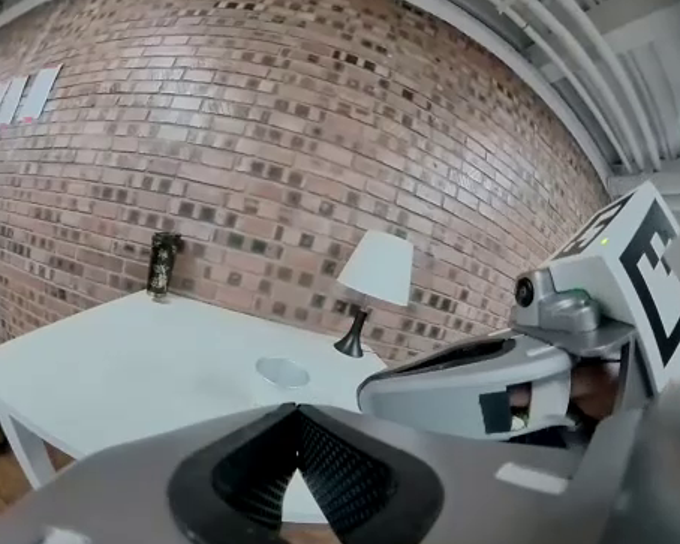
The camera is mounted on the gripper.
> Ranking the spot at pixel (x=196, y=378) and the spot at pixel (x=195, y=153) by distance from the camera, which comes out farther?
The spot at pixel (x=195, y=153), by depth.
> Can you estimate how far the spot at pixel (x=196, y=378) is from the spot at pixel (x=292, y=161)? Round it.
They're about 69cm apart.
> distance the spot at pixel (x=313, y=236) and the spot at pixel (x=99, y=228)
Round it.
The distance is about 79cm.
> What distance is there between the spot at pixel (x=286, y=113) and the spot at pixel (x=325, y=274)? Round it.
Around 58cm.
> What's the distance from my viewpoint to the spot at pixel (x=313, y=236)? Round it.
It's 75cm away.
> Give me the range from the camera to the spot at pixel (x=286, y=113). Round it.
It's about 69cm away.
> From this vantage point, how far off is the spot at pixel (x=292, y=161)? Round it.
Roughly 71cm.
